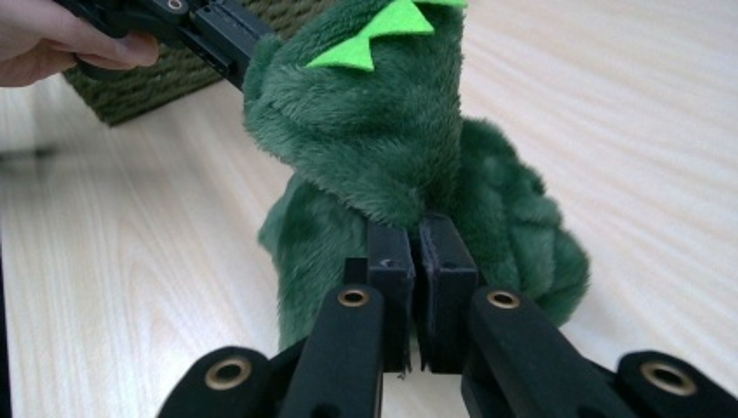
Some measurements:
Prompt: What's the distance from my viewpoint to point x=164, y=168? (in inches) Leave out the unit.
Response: 10.7

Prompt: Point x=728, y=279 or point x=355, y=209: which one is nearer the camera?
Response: point x=355, y=209

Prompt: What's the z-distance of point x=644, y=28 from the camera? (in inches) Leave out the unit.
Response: 12.2

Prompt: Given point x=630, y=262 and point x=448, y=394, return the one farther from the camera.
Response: point x=630, y=262

